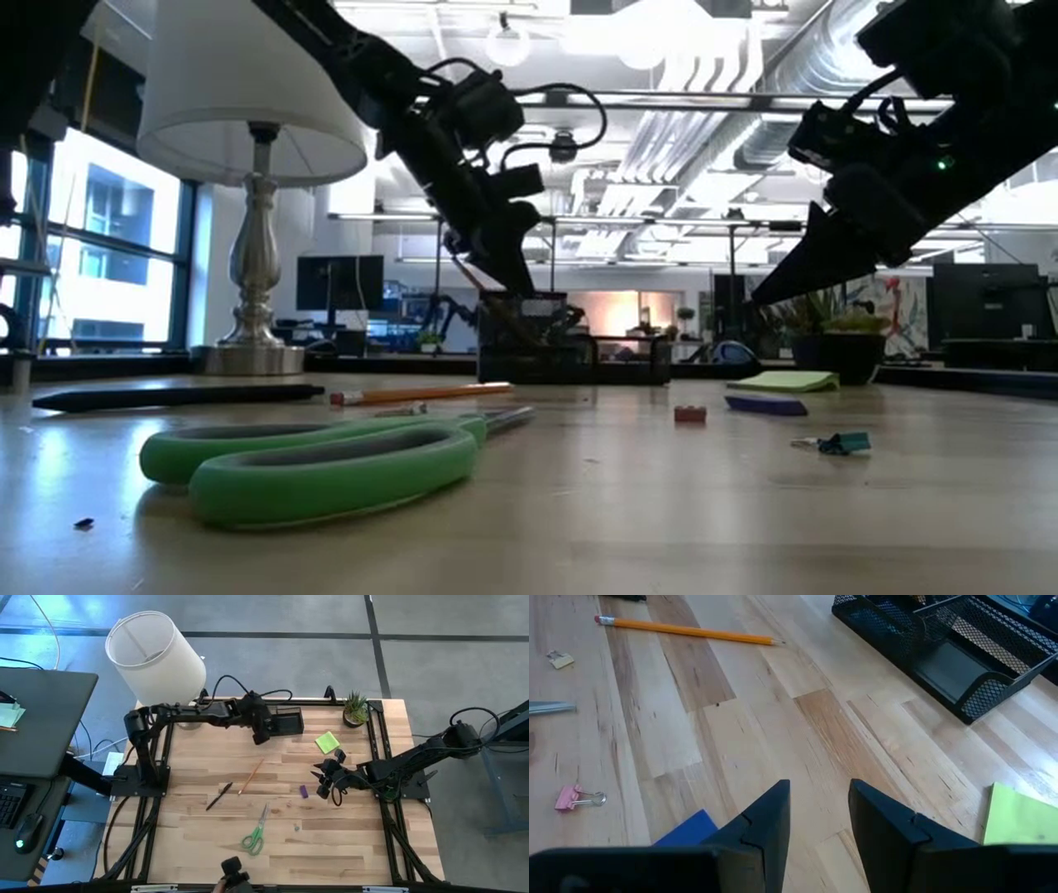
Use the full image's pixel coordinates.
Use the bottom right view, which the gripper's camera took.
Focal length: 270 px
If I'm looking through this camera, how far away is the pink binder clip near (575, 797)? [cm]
16.7cm
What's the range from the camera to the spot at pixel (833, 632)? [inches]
12.0in
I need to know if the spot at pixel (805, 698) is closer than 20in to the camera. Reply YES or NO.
YES
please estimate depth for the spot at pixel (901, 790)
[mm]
197mm
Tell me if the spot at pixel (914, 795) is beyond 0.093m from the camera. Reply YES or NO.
YES
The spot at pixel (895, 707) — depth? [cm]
24.6cm
